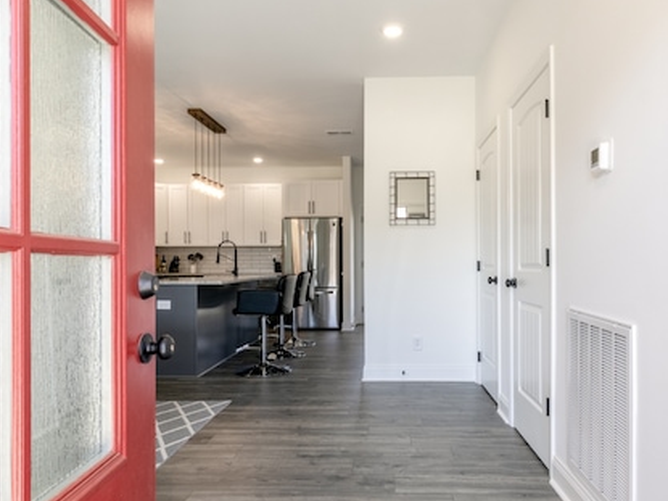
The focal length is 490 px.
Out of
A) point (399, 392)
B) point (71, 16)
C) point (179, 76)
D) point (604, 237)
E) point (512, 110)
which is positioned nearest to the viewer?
point (71, 16)

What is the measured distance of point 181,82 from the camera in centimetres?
469

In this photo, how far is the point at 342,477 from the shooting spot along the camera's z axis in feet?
7.61

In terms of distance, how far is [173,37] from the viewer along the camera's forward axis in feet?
12.5

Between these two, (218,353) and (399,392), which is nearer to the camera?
(399,392)

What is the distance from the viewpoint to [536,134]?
8.21 ft

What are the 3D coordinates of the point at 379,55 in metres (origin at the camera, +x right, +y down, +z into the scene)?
(0.37, -1.50, 3.91)

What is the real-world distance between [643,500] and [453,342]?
9.24ft

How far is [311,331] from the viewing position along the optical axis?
7891mm

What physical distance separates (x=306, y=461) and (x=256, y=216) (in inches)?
243

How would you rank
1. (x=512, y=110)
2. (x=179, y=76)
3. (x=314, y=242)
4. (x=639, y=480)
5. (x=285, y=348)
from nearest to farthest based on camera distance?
(x=639, y=480) < (x=512, y=110) < (x=179, y=76) < (x=285, y=348) < (x=314, y=242)

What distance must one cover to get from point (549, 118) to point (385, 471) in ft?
6.21

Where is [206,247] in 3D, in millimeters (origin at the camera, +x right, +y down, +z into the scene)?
(-2100, -29, 8576)

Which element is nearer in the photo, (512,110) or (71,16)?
(71,16)

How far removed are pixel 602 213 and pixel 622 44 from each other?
0.56 meters

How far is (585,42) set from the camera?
6.24 ft

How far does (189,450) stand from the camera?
277 cm

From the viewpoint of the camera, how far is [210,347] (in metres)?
4.99

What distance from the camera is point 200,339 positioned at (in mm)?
4743

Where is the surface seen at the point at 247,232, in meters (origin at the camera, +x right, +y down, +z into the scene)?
(-1.40, -0.27, 8.38)

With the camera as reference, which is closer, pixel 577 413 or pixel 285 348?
pixel 577 413

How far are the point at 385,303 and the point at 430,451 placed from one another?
5.90 ft

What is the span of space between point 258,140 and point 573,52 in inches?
205
